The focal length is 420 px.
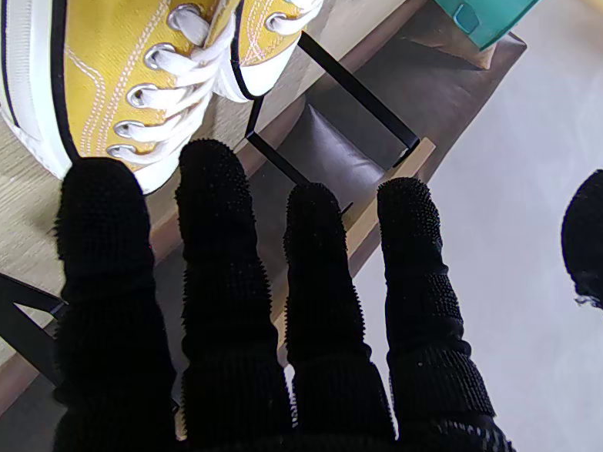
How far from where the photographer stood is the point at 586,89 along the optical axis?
0.700 meters

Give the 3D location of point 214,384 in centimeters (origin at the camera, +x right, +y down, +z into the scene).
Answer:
(-1.7, 3.1, 8.5)

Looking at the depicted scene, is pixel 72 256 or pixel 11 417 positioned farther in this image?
pixel 11 417

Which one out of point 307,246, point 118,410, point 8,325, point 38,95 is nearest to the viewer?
point 118,410

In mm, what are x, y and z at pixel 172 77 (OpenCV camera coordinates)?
(-49, -57, 159)

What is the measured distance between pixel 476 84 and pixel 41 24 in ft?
2.152

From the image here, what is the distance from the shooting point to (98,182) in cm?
8.3

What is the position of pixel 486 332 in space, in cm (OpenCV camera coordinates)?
(24.1, 13.8, 54.9)

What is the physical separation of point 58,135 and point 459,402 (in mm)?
161

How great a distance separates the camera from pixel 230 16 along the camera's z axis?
145 millimetres

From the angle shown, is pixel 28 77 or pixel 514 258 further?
pixel 514 258

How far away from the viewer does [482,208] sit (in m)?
0.599

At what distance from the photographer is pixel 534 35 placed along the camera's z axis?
706 mm

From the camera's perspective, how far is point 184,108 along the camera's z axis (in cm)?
17.9

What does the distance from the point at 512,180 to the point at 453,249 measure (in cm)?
15.7

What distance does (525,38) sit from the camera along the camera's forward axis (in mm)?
700

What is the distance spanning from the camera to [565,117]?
2.218ft

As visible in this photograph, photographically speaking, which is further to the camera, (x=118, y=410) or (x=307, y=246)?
(x=307, y=246)

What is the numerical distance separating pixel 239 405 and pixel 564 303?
63.1 centimetres

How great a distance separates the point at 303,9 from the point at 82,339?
0.188 metres

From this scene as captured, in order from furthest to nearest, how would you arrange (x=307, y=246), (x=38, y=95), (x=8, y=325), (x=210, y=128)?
(x=210, y=128), (x=8, y=325), (x=38, y=95), (x=307, y=246)

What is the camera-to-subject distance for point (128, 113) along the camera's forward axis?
0.527ft

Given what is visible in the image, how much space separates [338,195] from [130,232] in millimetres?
490
